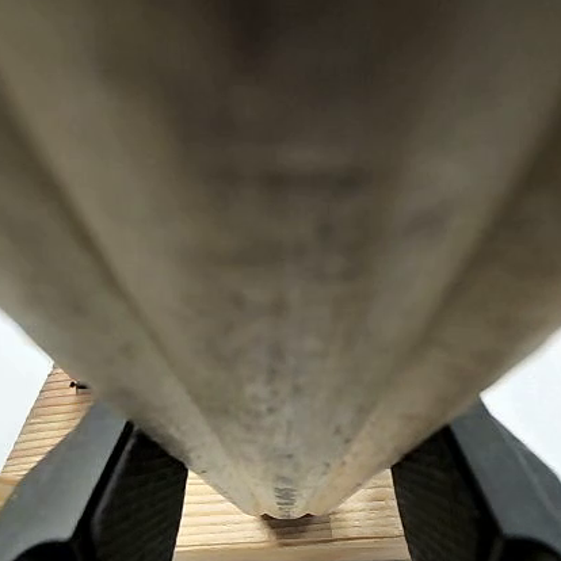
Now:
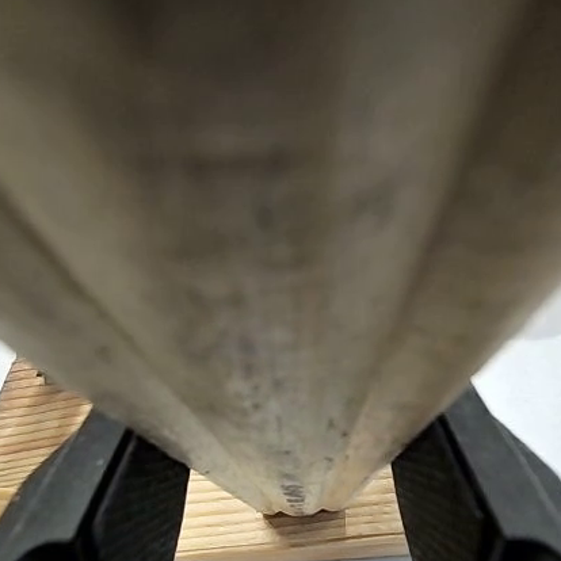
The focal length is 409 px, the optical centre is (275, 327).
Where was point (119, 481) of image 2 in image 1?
on the gripper
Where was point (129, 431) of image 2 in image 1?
on the gripper
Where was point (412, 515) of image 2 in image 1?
on the gripper
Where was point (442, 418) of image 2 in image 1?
on the gripper
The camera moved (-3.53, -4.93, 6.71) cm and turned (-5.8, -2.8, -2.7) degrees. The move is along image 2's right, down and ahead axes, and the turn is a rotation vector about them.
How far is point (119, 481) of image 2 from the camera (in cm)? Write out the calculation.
Match in image 1: it moves with the camera, so can't triangulate
Estimated depth ≈ 6.1 cm
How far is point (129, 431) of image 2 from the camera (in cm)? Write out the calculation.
Match in image 1: it moves with the camera, so can't triangulate
Estimated depth ≈ 6.7 cm
